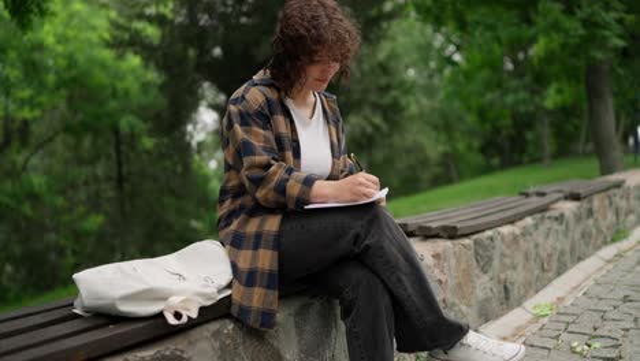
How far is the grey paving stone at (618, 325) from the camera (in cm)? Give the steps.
Edges: (601, 326), (639, 322)
True size: about 22.3 cm
Apparent size = sqrt((639 - 601)^2 + (326 - 322)^2) = 38 px
Focal length: about 580 px
Depth = focal length * true size / apparent size = 580 * 22.3 / 38 = 340.4 cm
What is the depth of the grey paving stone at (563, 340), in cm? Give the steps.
Edges: (555, 346), (583, 344)
True size: about 15.5 cm
Apparent size = sqrt((583 - 555)^2 + (346 - 344)^2) = 28 px
Depth = focal length * true size / apparent size = 580 * 15.5 / 28 = 321.1 cm
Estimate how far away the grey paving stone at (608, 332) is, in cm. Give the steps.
Edges: (595, 331), (624, 334)
True size: about 15.9 cm
Apparent size = sqrt((624 - 595)^2 + (334 - 331)^2) = 29 px
Depth = focal length * true size / apparent size = 580 * 15.9 / 29 = 318.0 cm
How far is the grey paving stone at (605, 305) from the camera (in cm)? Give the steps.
Edges: (591, 303), (622, 303)
True size: about 20.0 cm
Apparent size = 622 - 591 = 31 px
Depth = focal length * true size / apparent size = 580 * 20.0 / 31 = 374.2 cm
